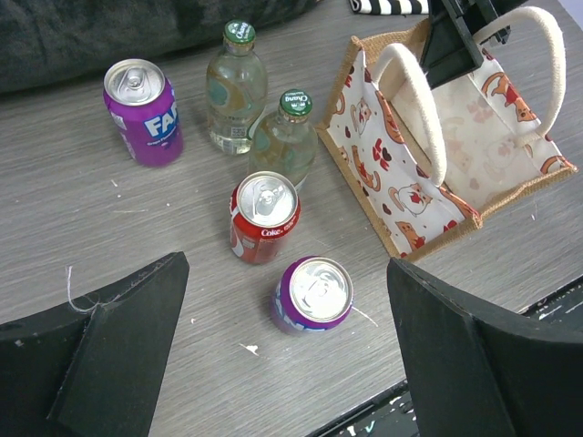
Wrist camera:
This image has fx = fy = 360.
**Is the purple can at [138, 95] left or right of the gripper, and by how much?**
Left 14 cm.

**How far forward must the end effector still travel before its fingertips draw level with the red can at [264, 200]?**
13 cm.

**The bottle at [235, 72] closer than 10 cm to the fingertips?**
Nope.

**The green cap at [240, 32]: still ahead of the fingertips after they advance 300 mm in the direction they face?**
Nope.

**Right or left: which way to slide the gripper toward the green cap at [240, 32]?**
Left.

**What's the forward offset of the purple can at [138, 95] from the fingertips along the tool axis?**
22 cm.

